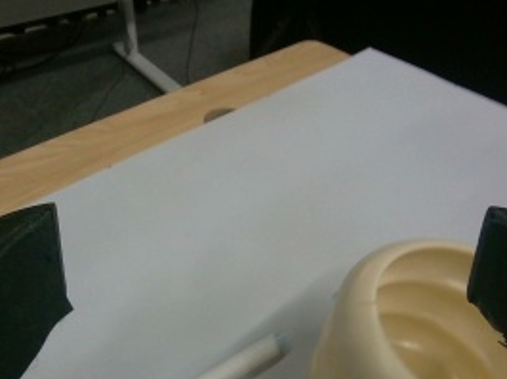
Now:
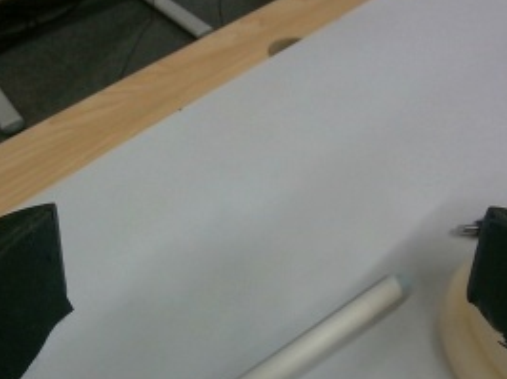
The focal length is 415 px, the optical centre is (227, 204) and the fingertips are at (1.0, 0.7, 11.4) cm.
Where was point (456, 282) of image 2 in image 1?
[320, 345]
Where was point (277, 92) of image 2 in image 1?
[201, 157]
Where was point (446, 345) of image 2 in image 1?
out of view
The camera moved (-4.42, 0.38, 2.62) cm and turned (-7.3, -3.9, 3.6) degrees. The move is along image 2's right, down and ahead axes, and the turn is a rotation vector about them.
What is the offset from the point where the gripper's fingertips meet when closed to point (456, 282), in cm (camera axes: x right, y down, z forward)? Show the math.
Match in image 1: (320, 345)
Lens distortion: small
With the camera's turn undone = (320, 345) rotated by (7.3, 3.9, -3.6) degrees = (353, 283)
Shift in x = 353 - 456 = -103 px
Pixels from centre = 353 - 227 = 126 px
Depth = (focal length × move right - pixels from centre × move ahead) / shift = (415 × (-4.42) - 126 × 2.62) / (-103) = (-1834.3 - 330.12) / (-103) = -2164.42 / (-103) = 21.0 cm
Right of the camera = (x - centre x) × depth / focal length = (456 - 227) × 21.0 / 415 = 11.6 cm
Down from the camera = (y - centre y) × depth / focal length = (282 - 204) × 21.0 / 415 = 3.9 cm
Offset = (right, down, depth) - fingertips = (11.6, 3.9, 21.0) - (1.0, 0.7, 11.4) = (10.6, 3.2, 9.6) cm
If I closed now, would that point be between the fingertips? no
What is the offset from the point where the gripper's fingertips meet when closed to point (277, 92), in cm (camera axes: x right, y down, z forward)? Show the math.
Match in image 1: (201, 157)
Lens distortion: small
With the camera's turn undone = (201, 157) rotated by (7.3, 3.9, -3.6) degrees = (224, 103)
Shift in x = 224 - 277 = -53 px
Pixels from centre = 224 - 227 = -3 px
Depth = (focal length × move right - pixels from centre × move ahead) / shift = (415 × (-4.42) - (-3) × 2.62) / (-53) = (-1834.3 - (-7.86)) / (-53) = -1826.44 / (-53) = 34.5 cm
Right of the camera = (x - centre x) × depth / focal length = (277 - 227) × 34.5 / 415 = 4.2 cm
Down from the camera = (y - centre y) × depth / focal length = (92 - 204) × 34.5 / 415 = -9.3 cm
Offset = (right, down, depth) - fingertips = (4.2, -9.3, 34.5) - (1.0, 0.7, 11.4) = (3.2, -10.0, 23.1) cm
If I closed now, would that point be between the fingertips? no
